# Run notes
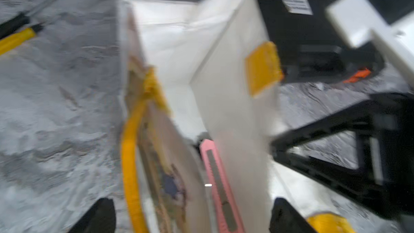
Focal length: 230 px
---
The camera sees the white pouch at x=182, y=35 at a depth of 0.261 m.
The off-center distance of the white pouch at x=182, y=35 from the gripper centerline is 0.012 m left.
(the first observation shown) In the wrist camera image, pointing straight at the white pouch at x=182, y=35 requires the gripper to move up.
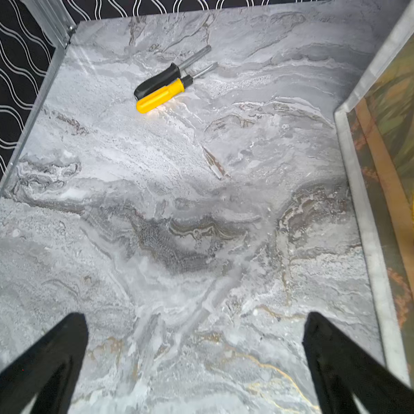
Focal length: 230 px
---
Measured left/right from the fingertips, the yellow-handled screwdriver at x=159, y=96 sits 0.052 m left.
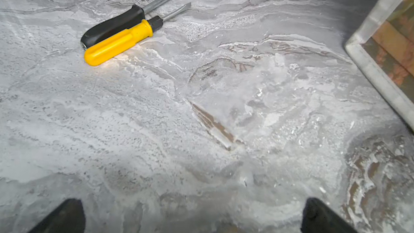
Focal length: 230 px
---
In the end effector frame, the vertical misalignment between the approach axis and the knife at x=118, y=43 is 0.014 m up.
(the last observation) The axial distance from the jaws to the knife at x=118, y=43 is 0.168 m.
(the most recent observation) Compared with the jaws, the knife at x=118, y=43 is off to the left.
